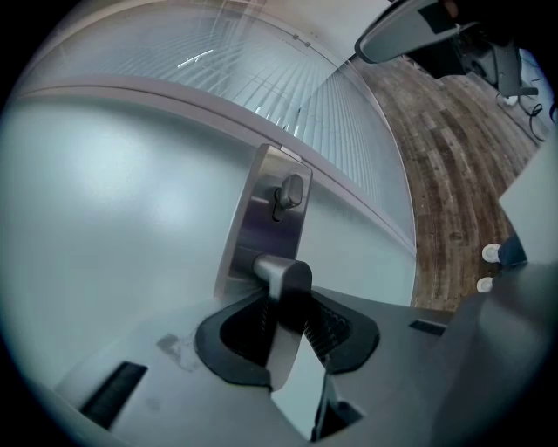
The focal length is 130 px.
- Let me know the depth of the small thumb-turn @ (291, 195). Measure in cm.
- 10.8 cm, roughly.
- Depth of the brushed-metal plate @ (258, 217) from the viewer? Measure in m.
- It's roughly 0.112 m from the lens.
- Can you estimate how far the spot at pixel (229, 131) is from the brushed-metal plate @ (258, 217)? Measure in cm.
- That's roughly 11.5 cm.
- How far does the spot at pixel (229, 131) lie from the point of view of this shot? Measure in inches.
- The spot at pixel (229, 131) sits about 5.3 in away.
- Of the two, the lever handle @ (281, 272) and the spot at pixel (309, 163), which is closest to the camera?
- The lever handle @ (281, 272), it seems.
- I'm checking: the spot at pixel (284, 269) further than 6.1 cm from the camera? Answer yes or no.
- yes
